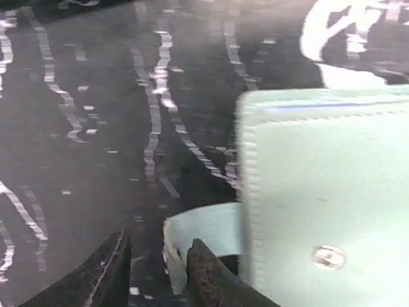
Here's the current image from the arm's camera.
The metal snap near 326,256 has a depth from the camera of 150 mm.
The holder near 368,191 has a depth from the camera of 144 mm.
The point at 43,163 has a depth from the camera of 173 mm.
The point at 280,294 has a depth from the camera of 156 mm.
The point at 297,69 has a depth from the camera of 151 mm.
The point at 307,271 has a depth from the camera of 152 mm.
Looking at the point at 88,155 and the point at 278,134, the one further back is the point at 88,155.
